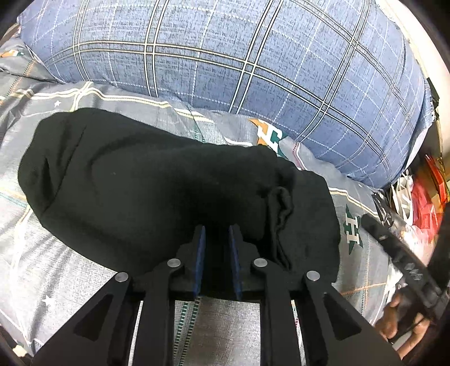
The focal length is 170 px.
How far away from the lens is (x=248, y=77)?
9.01 inches

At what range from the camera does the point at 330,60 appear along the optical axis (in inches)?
7.31

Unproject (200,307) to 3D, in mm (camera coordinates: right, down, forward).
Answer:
(-15, 119, 137)

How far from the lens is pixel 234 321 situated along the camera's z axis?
13.8 centimetres

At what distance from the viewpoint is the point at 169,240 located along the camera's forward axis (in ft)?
0.39

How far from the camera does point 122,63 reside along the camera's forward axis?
0.20m

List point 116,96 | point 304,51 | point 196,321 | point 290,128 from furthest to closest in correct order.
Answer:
point 290,128
point 116,96
point 304,51
point 196,321

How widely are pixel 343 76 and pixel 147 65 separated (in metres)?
0.34

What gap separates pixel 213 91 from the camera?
257mm

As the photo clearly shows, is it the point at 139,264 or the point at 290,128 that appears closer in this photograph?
the point at 139,264

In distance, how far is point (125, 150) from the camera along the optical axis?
132mm

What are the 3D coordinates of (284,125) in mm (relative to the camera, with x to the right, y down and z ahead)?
(127, -111, 298)

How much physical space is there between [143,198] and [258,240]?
0.327 ft

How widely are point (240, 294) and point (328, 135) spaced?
35.0 centimetres

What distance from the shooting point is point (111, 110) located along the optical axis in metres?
0.20

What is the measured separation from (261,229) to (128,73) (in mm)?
306

